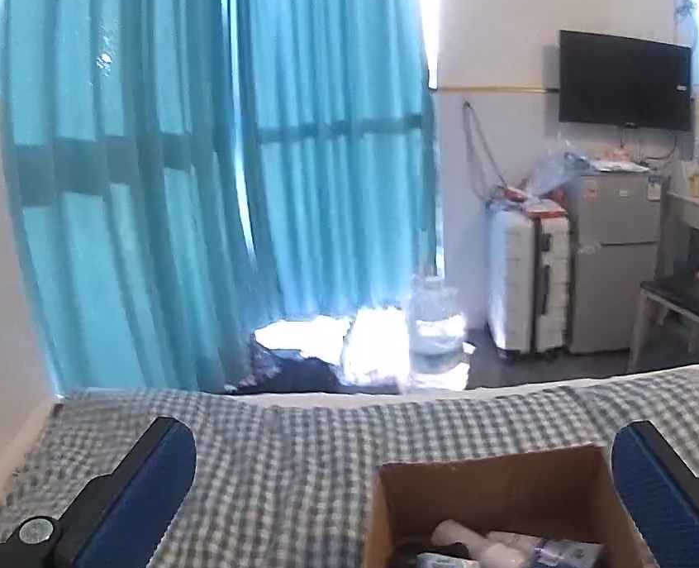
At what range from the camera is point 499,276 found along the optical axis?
2.128m

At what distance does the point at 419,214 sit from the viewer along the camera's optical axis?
2482 mm

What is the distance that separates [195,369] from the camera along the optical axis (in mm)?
1749

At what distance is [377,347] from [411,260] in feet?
2.195

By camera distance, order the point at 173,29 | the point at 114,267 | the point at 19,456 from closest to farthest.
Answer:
the point at 19,456
the point at 114,267
the point at 173,29

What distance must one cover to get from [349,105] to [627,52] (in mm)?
1379

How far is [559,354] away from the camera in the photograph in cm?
212.5

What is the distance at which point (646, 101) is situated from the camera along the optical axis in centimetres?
203.4

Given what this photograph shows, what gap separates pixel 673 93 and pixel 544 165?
0.803 metres

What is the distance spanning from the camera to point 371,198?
2.468 meters

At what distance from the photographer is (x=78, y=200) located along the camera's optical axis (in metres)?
1.111

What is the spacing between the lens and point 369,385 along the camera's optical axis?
2.030 m

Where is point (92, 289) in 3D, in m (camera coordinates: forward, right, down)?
(1.173, -0.654, 0.016)

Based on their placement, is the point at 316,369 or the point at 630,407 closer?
the point at 630,407

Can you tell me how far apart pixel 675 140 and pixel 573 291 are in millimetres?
1026

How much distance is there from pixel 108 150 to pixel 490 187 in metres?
1.720

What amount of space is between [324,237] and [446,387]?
102.0 cm

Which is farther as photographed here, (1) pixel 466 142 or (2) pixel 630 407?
(1) pixel 466 142

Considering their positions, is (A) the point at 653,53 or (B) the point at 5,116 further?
(A) the point at 653,53

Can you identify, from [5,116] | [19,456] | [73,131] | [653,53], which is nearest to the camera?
[19,456]

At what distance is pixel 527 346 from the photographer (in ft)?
6.867

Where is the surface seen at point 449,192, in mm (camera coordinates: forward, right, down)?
(2360, 469, -436)

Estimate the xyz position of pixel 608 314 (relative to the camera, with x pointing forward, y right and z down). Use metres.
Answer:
(2.026, 1.131, 0.138)
